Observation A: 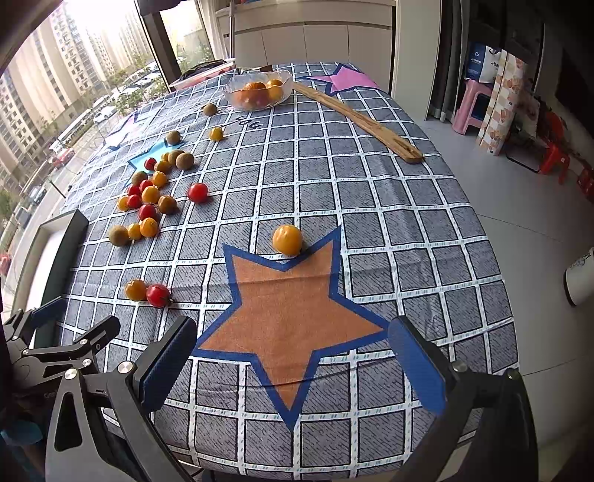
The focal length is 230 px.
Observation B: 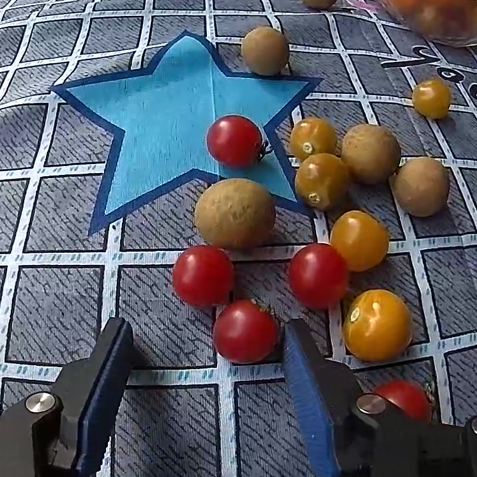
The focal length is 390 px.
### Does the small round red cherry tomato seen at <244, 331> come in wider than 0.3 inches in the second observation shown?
yes

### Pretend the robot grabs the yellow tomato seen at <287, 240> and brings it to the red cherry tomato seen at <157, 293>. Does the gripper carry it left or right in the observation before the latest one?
left

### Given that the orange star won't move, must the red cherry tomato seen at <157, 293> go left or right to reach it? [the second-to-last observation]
right

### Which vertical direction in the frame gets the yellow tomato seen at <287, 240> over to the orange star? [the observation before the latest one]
down

